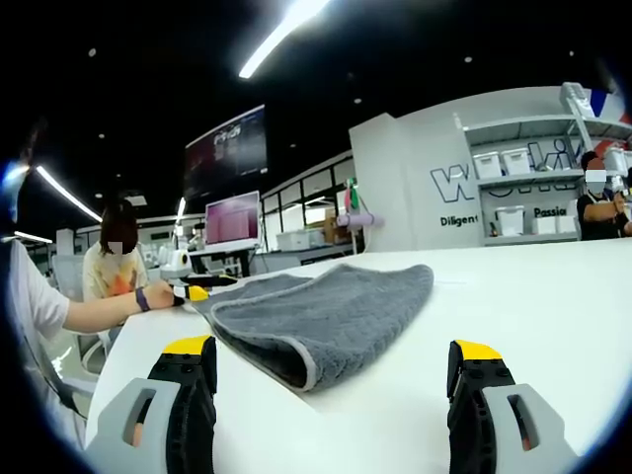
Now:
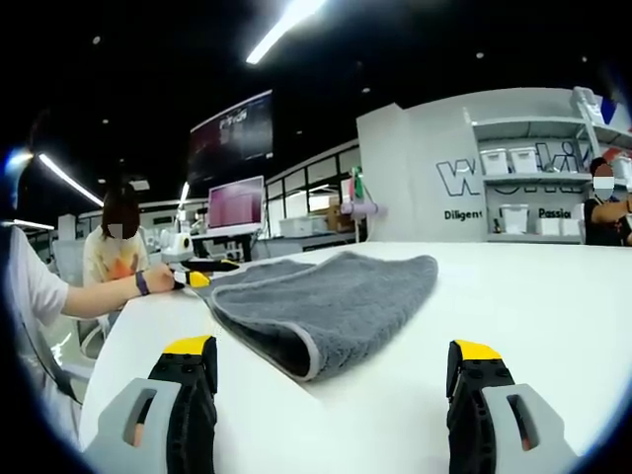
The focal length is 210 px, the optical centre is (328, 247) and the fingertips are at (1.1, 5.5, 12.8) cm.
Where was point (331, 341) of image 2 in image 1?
[327, 353]
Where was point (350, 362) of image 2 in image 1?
[346, 373]
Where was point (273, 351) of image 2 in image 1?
[271, 364]
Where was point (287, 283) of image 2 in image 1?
[285, 298]
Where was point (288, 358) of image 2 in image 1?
[287, 371]
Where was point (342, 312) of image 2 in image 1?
[339, 325]
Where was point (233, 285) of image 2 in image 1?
[232, 301]
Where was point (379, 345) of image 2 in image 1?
[374, 355]
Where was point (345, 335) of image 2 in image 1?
[340, 347]
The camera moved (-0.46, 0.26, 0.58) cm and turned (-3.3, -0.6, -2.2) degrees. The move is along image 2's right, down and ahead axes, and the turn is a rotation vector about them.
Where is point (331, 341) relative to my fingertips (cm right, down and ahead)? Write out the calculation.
Same point in image 1: (327, 353)
Lens distortion: small
Without the rotation = (327, 353) rotated by (3.3, 0.6, 2.2) degrees = (325, 338)
Disparity in x = 325 - 331 = -6 px, too small to triangulate
Depth by eye ≈ 14.1 cm
Right of the camera ≈ 0.2 cm
Down from the camera ≈ 6.7 cm
Offset = (right, down, depth) - fingertips = (0.2, 6.7, 14.1) - (1.1, 5.5, 12.8) = (-0.9, 1.2, 1.3) cm
Between the fingers? maybe
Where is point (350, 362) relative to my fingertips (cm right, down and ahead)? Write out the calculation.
Same point in image 1: (346, 373)
Lens distortion: too large to triangulate
Depth by eye ≈ 14.3 cm
Right of the camera ≈ 1.7 cm
Down from the camera ≈ 8.8 cm
Offset = (right, down, depth) - fingertips = (1.7, 8.8, 14.3) - (1.1, 5.5, 12.8) = (0.6, 3.3, 1.5) cm
Between the fingers? no
